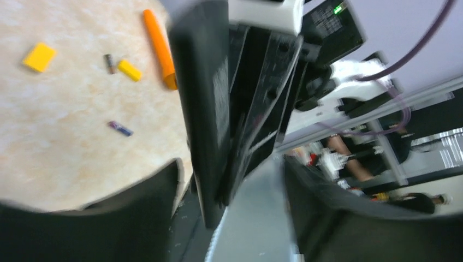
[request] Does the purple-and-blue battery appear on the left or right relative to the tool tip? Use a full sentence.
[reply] To line up with the purple-and-blue battery, the gripper must shift left.
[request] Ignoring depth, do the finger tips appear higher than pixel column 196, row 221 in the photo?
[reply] Yes.
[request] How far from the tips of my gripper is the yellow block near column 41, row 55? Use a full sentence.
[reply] Measured at the fingertips, my distance to the yellow block near column 41, row 55 is 40.3 cm.
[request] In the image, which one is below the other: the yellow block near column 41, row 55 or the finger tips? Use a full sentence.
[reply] In the image, the finger tips are below the yellow block near column 41, row 55.
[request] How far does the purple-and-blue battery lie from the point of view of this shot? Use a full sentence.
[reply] From the viewpoint of this photo, the purple-and-blue battery is 43.8 cm away.
